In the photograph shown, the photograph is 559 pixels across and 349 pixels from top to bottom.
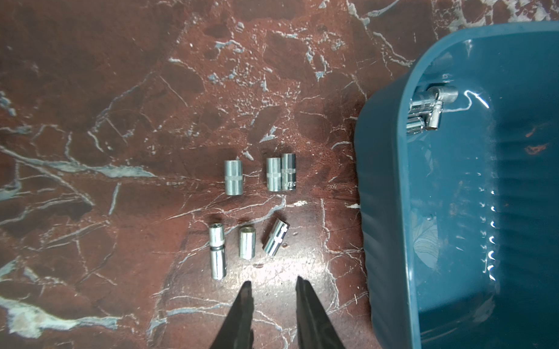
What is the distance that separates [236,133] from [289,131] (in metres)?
0.041

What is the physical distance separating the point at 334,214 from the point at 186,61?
0.158 metres

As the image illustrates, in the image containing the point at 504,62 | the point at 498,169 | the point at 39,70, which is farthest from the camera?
the point at 498,169

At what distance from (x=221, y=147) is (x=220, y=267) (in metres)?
0.083

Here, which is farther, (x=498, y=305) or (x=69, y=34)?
(x=498, y=305)

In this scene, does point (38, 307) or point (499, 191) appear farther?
point (499, 191)

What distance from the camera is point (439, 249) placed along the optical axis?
0.645ft

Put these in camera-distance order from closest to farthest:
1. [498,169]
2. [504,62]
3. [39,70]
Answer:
1. [39,70]
2. [504,62]
3. [498,169]

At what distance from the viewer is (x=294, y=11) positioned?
6.07 inches

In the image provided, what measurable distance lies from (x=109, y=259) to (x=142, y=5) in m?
0.165

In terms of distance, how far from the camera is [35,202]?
0.131 metres

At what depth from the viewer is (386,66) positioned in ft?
0.570

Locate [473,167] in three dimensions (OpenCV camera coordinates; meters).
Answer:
(0.183, -0.006, 0.196)

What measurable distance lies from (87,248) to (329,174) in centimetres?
18.4

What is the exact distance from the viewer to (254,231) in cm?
15.2

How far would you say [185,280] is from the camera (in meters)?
0.154

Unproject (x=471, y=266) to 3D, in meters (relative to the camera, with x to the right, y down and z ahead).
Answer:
(0.189, 0.085, 0.206)

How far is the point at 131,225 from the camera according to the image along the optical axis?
143 millimetres

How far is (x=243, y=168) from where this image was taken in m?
0.156

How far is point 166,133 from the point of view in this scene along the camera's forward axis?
14.3cm

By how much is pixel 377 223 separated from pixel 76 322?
21.9 centimetres

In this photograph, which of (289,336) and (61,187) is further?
(289,336)

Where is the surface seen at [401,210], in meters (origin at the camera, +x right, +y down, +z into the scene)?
(0.064, 0.018, 0.109)
